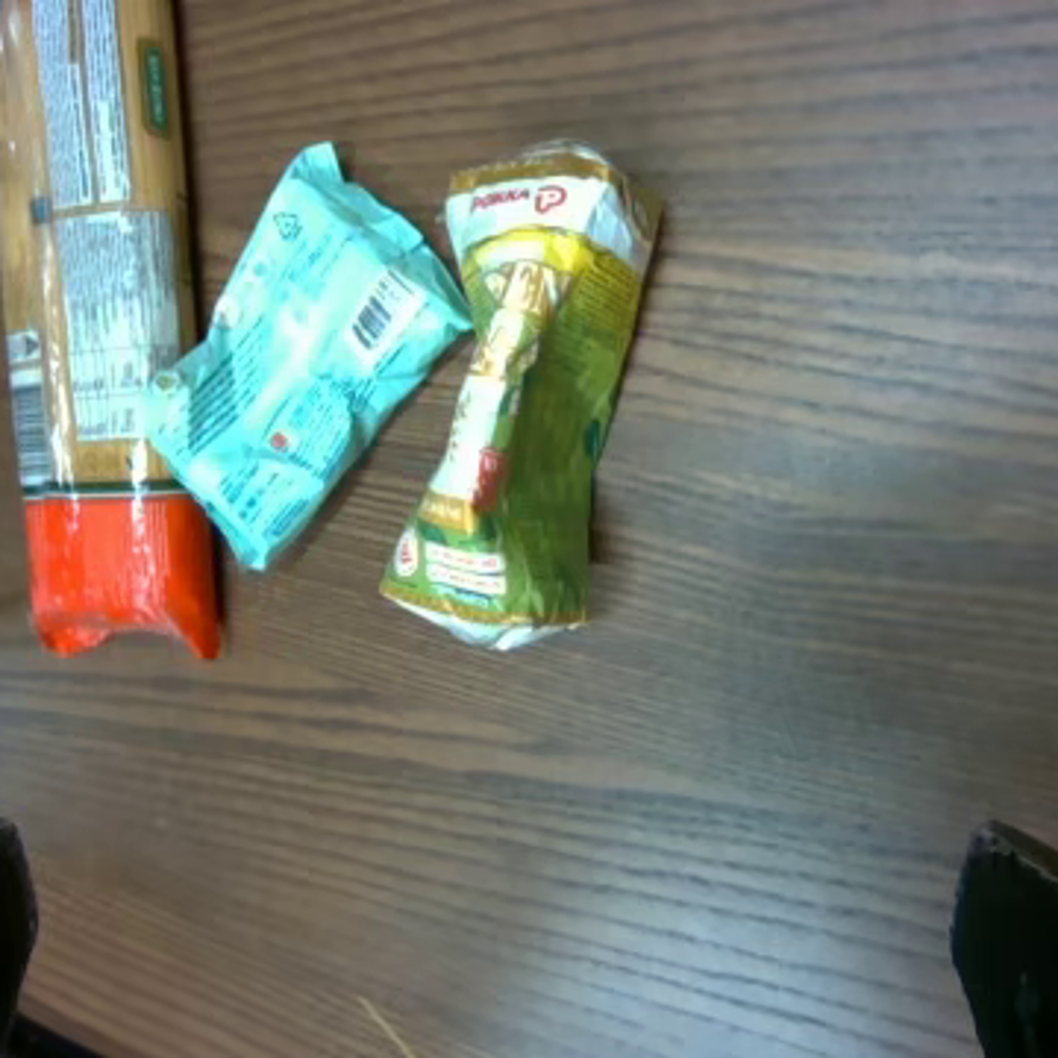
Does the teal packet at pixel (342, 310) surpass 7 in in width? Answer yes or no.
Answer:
no
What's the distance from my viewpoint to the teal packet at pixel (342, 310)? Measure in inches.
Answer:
12.0 in
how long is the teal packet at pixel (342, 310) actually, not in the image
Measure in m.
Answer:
0.114 m
